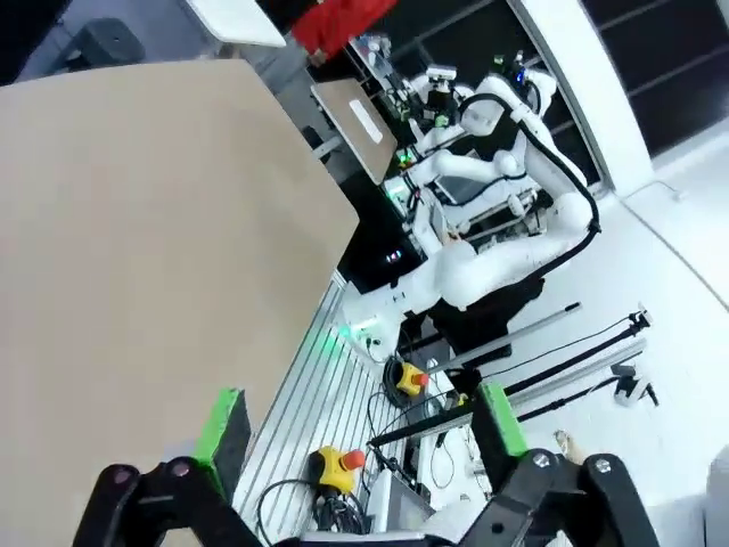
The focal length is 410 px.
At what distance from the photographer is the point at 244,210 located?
0.733 metres

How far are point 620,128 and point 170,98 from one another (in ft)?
15.697

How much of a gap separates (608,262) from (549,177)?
359.7 centimetres

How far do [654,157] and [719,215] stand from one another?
135.3 cm

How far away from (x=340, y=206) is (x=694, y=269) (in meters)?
3.429

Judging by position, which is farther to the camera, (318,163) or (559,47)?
(559,47)

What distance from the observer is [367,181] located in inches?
82.24

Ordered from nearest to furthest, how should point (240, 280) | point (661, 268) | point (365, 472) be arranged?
point (240, 280)
point (365, 472)
point (661, 268)

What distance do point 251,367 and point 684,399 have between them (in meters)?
2.924

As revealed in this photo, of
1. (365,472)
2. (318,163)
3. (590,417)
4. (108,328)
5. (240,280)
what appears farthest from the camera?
(590,417)

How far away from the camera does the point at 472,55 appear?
13.290 ft

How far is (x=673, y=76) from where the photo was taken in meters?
3.386

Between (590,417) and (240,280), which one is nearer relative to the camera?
(240,280)

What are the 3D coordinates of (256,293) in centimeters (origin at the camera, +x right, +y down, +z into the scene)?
(-17.5, 2.2, 66.6)

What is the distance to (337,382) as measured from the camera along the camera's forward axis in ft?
3.300

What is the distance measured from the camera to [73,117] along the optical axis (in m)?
0.449

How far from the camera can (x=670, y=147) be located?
3866mm

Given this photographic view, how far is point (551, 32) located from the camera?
3.458 metres

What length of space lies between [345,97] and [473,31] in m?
2.728

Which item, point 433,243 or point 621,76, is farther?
point 621,76

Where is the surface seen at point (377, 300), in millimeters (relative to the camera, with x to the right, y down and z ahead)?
(39, 55, 1126)

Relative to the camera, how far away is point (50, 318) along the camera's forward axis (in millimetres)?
338

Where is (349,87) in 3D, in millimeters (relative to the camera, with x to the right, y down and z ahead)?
(-89, -1202, 2390)
